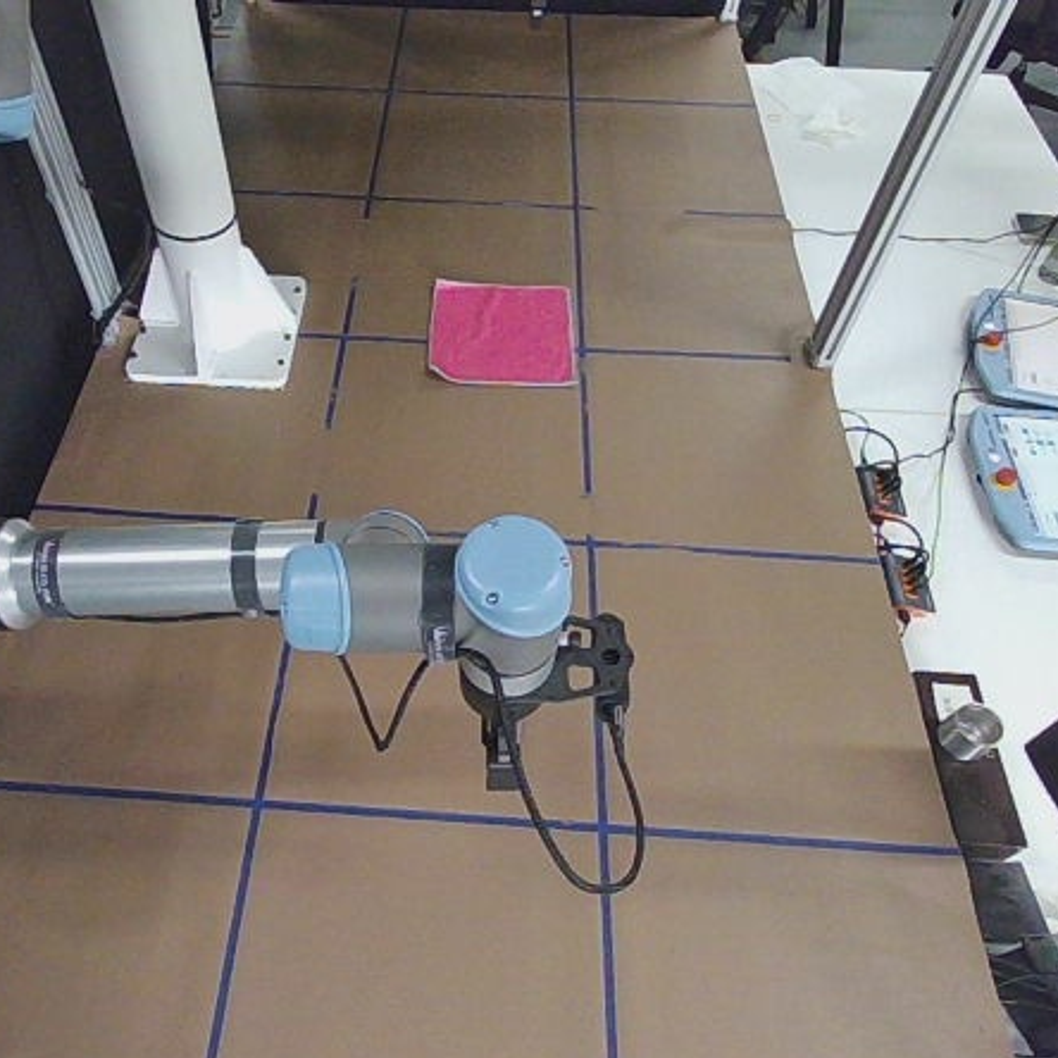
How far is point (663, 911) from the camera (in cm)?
95.4
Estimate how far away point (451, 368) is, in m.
1.43
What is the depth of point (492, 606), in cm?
55.4
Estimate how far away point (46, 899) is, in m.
0.96
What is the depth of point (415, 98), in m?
1.92
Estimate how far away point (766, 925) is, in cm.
94.3
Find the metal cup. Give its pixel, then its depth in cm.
(973, 732), 108.0 cm
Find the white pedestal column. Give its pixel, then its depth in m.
(208, 313), 1.362 m
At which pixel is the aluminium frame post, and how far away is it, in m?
(973, 36), 1.016 m
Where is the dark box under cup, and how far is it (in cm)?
(985, 808), 105.5 cm
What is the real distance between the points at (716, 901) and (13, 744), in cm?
83.3
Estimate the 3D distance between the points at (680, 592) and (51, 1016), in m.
0.89
